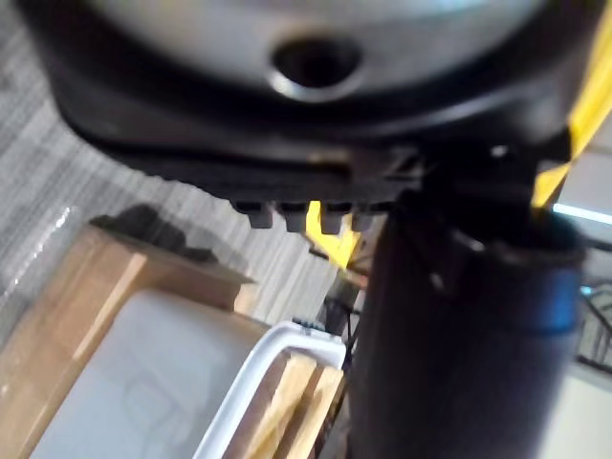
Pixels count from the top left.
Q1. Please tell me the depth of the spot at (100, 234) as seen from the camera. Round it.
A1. approx. 0.60 metres

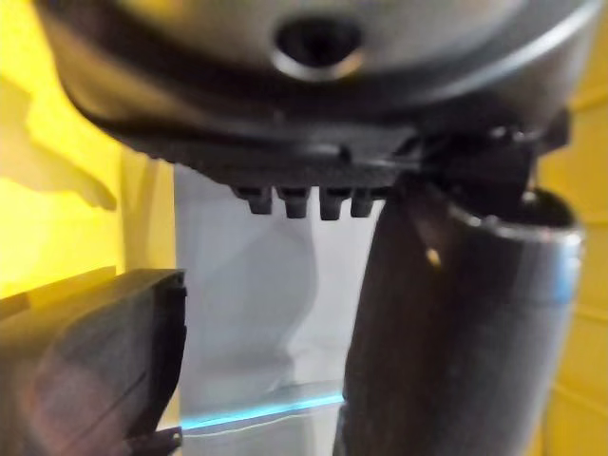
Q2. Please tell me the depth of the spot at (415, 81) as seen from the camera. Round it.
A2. approx. 0.05 metres

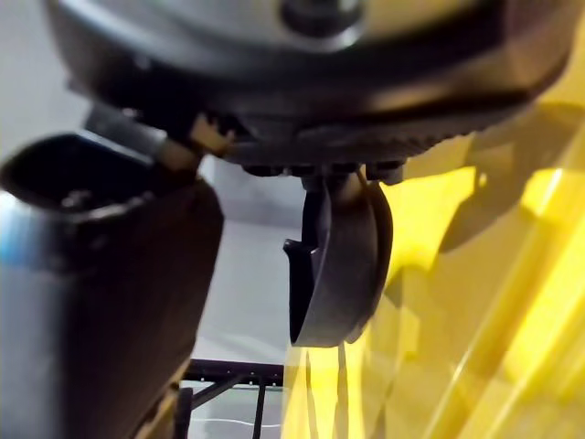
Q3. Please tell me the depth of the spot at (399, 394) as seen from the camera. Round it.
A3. approx. 0.14 metres

